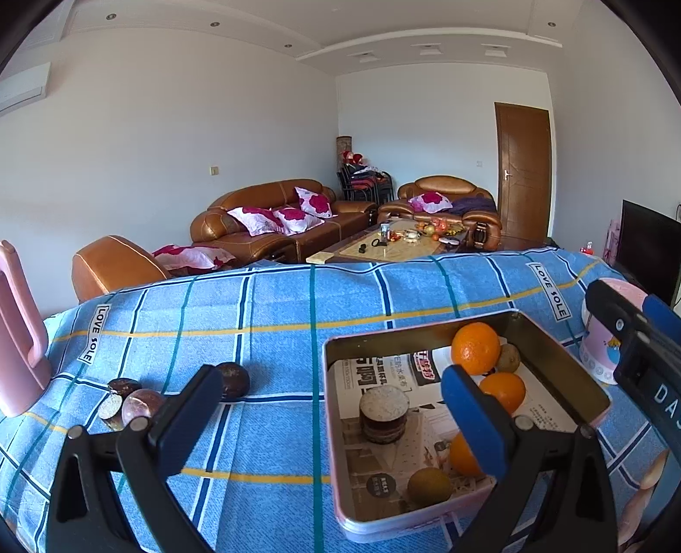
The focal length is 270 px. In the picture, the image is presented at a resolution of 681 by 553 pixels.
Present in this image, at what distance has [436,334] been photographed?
0.23 metres

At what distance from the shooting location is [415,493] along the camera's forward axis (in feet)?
0.36

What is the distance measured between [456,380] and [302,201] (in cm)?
297.2

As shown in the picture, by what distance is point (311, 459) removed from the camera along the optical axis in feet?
0.50

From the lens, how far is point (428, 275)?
29.8 centimetres

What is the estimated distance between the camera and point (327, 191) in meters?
3.54

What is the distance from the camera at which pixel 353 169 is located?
12.262ft

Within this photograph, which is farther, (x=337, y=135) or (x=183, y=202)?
(x=337, y=135)

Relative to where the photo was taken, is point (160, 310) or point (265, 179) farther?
point (265, 179)

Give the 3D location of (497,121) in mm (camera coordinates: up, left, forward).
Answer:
(2341, -2349, 2942)

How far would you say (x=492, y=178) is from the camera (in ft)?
10.87

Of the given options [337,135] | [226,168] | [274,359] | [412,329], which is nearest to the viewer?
[412,329]

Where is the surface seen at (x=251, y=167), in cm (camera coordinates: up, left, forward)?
(125.4, 99.6, 273.3)

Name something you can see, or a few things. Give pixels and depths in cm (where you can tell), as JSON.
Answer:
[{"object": "blue checked cloth", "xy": [274, 307], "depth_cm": 27.7}, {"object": "pink jug", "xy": [13, 337]}, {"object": "tin tray", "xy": [550, 341], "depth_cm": 17.5}]

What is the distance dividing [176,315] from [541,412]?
0.39m

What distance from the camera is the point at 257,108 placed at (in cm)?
260.7

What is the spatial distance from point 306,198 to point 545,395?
298.1 cm

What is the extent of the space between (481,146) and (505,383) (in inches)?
164.61
